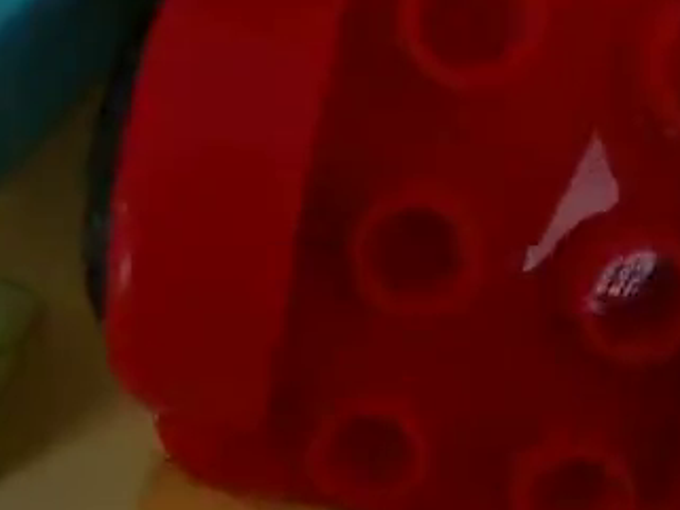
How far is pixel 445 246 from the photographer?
0.061m

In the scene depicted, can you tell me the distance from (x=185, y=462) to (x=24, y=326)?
1.09 inches

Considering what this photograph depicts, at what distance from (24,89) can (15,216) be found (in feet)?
0.080

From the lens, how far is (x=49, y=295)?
0.086 m

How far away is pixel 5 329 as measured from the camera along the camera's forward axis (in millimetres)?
79

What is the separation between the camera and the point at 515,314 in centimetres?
6.2

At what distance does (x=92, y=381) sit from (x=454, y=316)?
45 mm

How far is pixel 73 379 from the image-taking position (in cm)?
8.8

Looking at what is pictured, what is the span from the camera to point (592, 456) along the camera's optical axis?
6.2 cm

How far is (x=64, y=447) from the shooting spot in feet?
0.295

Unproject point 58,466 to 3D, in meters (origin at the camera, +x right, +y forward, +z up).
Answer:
(-0.032, 0.091, -0.024)

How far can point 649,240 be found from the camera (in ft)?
0.194

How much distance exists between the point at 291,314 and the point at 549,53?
25 millimetres

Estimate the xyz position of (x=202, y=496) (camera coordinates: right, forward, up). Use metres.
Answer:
(-0.012, 0.068, -0.020)

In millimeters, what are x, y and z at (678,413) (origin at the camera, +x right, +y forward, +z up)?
(25, 63, -12)

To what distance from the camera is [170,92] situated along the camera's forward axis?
2.07 inches
